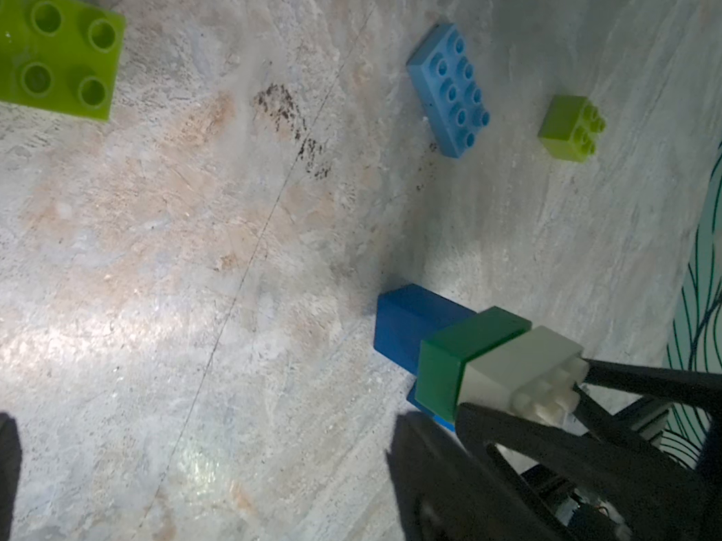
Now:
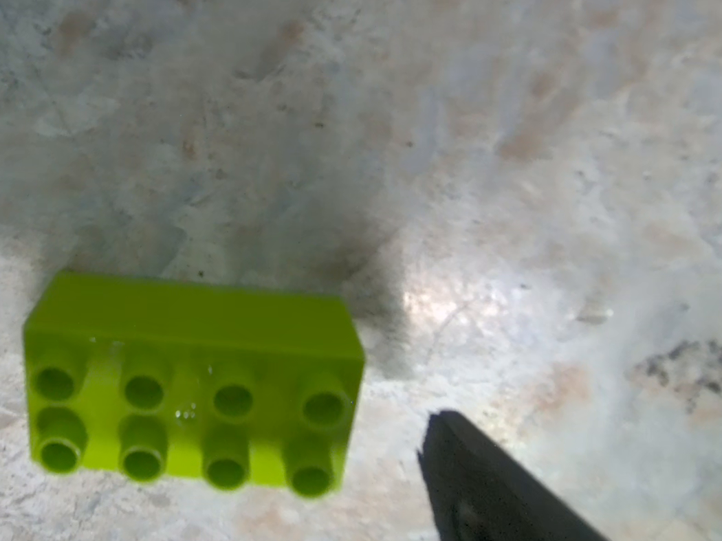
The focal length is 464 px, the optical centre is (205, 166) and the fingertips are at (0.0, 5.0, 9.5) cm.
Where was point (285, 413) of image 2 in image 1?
[80, 38]
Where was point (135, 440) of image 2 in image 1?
out of view
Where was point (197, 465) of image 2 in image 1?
[16, 78]
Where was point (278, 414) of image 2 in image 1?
[75, 38]
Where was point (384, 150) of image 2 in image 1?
out of view
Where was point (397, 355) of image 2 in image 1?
[139, 73]
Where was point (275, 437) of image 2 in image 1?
[68, 70]
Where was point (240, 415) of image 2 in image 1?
[51, 32]
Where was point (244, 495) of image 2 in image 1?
[31, 190]
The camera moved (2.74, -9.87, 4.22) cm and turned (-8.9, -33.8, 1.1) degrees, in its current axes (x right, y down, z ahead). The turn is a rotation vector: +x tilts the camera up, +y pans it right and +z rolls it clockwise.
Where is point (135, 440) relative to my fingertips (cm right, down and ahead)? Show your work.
Match in image 1: out of view, so can't triangulate
Estimated depth ≈ 9.3 cm
Right of the camera ≈ -1.4 cm
Down from the camera ≈ 5.1 cm
Offset = (right, down, depth) - fingertips = (-1.4, 5.1, 9.3) - (0.0, 5.0, 9.5) = (-1.4, 0.1, -0.2) cm
Between the fingers? yes
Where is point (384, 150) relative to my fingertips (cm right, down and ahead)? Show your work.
Match in image 1: out of view, so can't triangulate
Estimated depth ≈ 9.2 cm
Right of the camera = (x - centre x) * depth / focal length = (384 - 205) * 9.2 / 464 = 3.5 cm
Down from the camera = (y - centre y) * depth / focal length = (150 - 166) * 9.2 / 464 = -0.3 cm
Offset = (right, down, depth) - fingertips = (3.5, -0.3, 9.2) - (0.0, 5.0, 9.5) = (3.5, -5.3, -0.3) cm
Between the fingers? no
